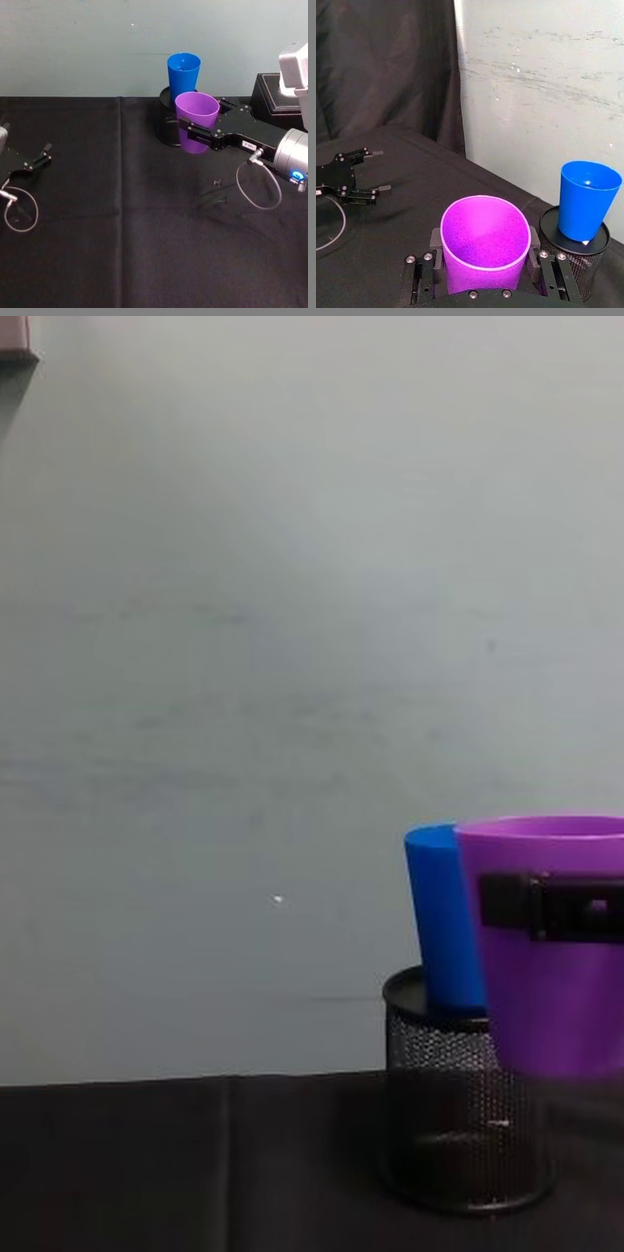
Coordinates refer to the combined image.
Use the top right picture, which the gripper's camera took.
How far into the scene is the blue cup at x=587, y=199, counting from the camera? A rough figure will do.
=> 27 centimeters
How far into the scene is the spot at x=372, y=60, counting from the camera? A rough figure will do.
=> 78 centimeters
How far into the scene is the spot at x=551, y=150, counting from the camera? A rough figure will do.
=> 79 centimeters
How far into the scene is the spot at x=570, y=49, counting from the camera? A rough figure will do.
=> 64 centimeters
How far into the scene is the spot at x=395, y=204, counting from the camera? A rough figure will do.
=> 51 centimeters
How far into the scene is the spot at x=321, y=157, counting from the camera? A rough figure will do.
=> 68 centimeters
